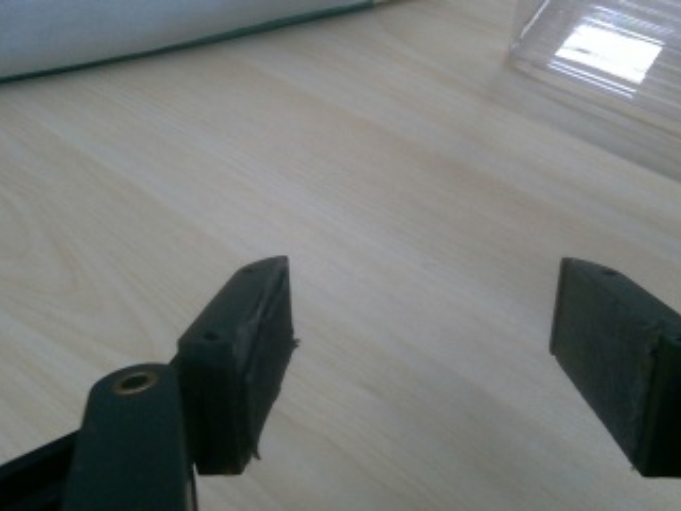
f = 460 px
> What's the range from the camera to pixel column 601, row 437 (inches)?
about 5.3 in
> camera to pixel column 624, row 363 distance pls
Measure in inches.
about 2.9 in
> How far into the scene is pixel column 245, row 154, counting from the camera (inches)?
about 8.1 in
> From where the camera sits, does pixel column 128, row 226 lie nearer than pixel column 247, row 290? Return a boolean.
false
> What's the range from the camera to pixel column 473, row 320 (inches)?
about 6.2 in
